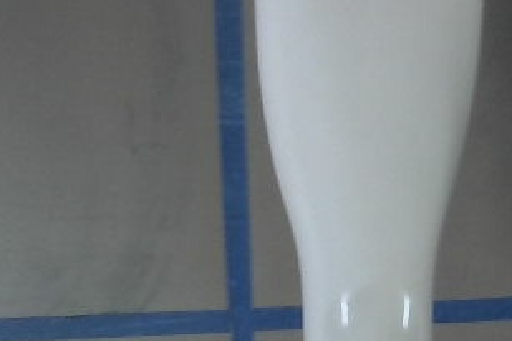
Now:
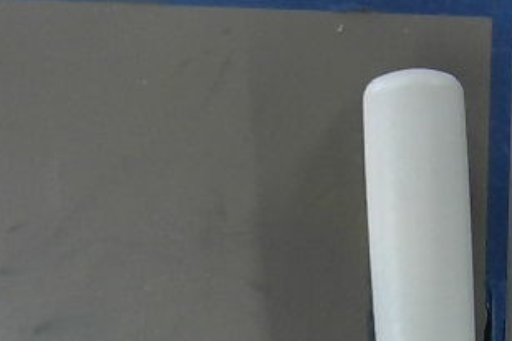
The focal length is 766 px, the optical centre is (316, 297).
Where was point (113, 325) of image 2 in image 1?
hidden
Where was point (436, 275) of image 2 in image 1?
out of view
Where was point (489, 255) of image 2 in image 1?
out of view
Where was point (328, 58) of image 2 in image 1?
out of view
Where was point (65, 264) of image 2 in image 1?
out of view
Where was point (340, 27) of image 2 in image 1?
out of view
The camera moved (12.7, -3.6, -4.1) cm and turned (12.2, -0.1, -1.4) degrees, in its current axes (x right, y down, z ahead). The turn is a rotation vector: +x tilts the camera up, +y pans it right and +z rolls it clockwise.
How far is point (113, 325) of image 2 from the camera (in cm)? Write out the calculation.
Match in image 1: hidden, so can't triangulate
Depth ≈ 33.5 cm
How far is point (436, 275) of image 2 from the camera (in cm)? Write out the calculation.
Match in image 1: out of view, so can't triangulate
Depth ≈ 29.1 cm
